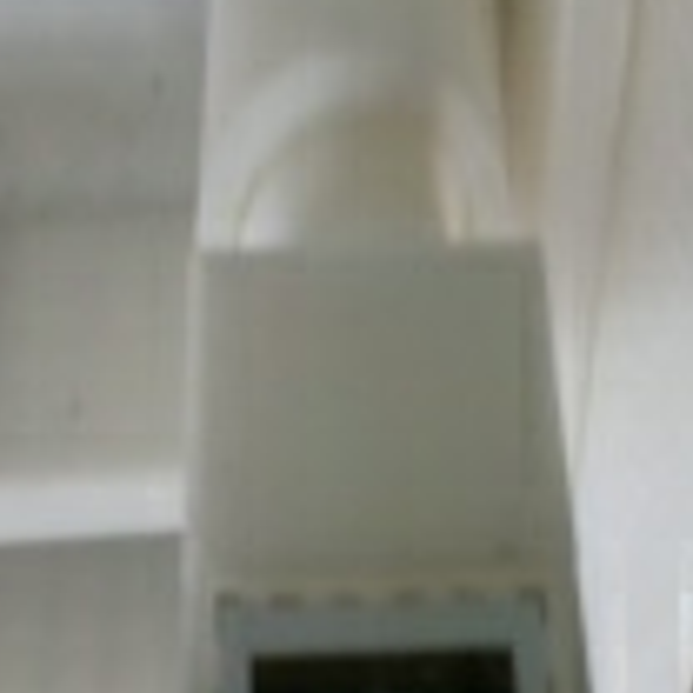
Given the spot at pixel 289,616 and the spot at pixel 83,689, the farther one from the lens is the spot at pixel 83,689.
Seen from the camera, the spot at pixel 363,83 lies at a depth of 10.4cm.
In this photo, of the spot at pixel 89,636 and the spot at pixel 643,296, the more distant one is the spot at pixel 89,636.
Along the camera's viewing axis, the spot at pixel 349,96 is 10.5cm out.
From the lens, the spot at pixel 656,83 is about 10.4cm away.
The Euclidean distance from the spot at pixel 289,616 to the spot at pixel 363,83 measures 4.0cm.
